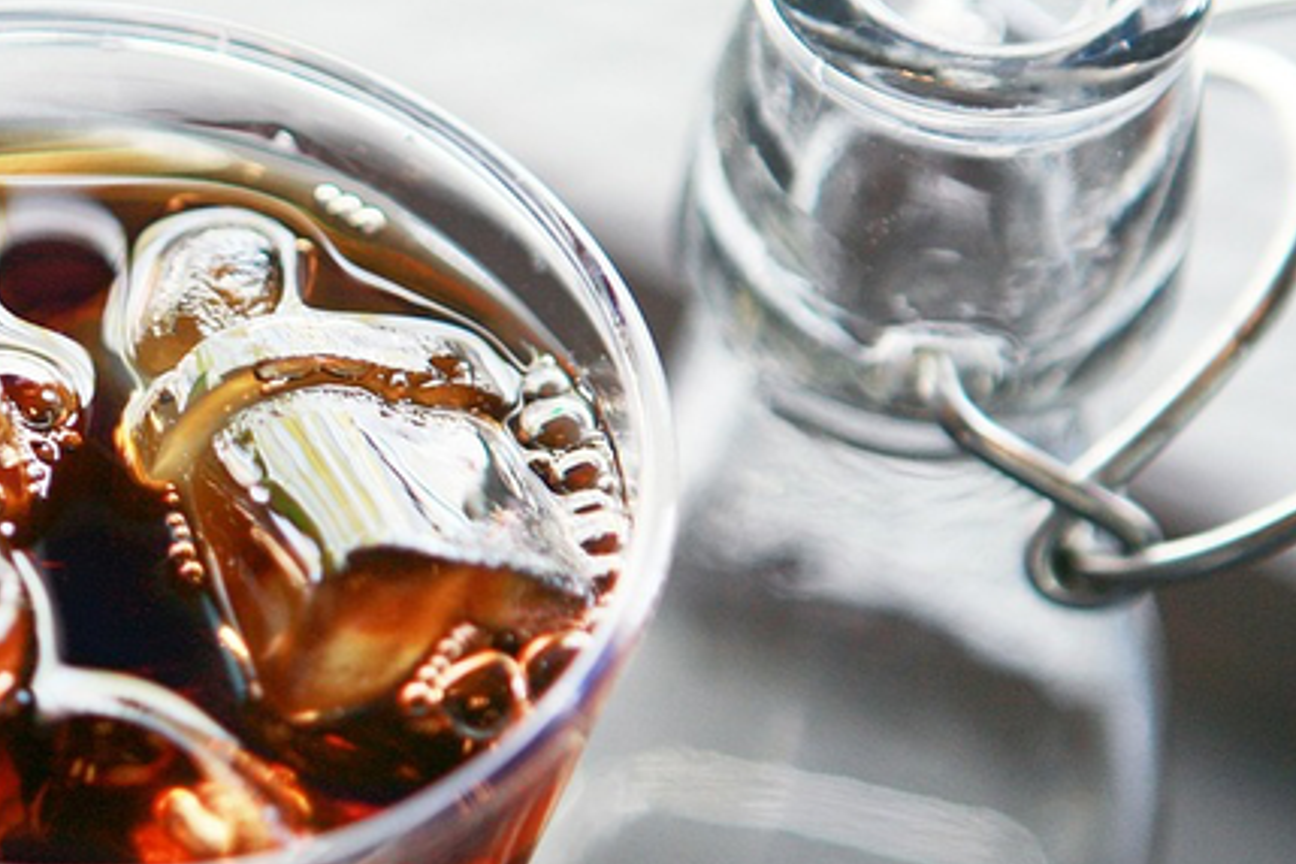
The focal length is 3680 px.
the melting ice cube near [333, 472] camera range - 10.2 in
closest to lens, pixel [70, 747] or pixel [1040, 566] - pixel [70, 747]
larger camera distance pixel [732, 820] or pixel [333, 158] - pixel [732, 820]
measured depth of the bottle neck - 10.7 in
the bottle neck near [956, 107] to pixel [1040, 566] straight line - 2.0 in
